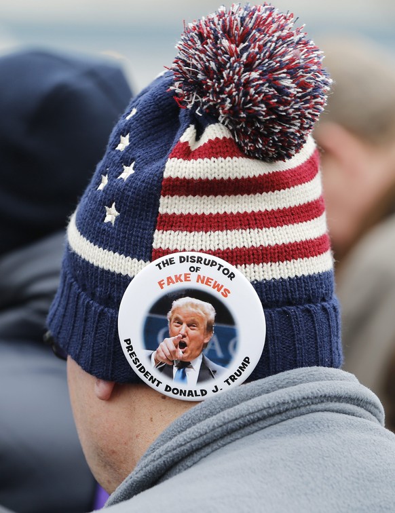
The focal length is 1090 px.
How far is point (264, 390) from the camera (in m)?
0.666
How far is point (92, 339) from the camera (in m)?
0.722
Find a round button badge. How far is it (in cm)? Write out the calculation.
Pixel: (191, 326)
Opposite edges: (141, 271), (241, 382)
Apparent span = sqrt((241 - 141)^2 + (382 - 271)^2) = 149 px
True span ≈ 9.5 cm
Depth = focal length * true span / apparent span = 1090 * 9.5 / 149 = 69.5 cm
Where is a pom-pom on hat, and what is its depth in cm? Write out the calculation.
Pixel: (252, 77)
Opposite edges: (191, 23), (309, 131)
Apparent span = sqrt((309 - 191)^2 + (131 - 23)^2) = 160 px
True span ≈ 10.2 cm
Depth = focal length * true span / apparent span = 1090 * 10.2 / 160 = 69.5 cm
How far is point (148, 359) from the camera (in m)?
0.695
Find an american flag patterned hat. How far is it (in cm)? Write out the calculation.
Pixel: (211, 191)
Opposite edges: (138, 381), (281, 15)
Apparent span = sqrt((281 - 138)^2 + (381 - 15)^2) = 393 px
True span ≈ 25.4 cm
Depth = focal length * true span / apparent span = 1090 * 25.4 / 393 = 70.4 cm
